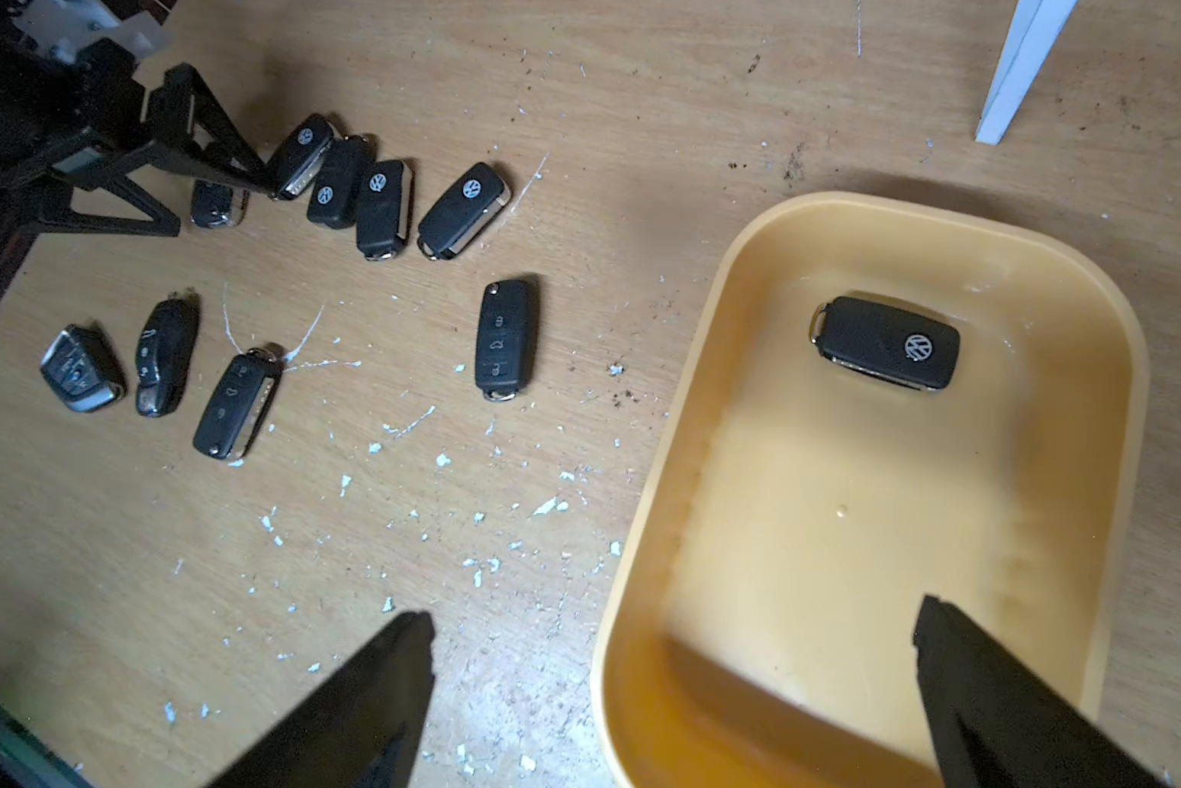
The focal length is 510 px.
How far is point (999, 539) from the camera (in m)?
0.239
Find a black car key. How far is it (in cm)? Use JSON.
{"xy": [889, 341], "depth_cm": 25.3}
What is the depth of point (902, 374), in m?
0.249
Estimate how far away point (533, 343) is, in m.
0.313
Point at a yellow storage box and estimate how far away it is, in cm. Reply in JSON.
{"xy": [1131, 395], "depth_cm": 19.1}
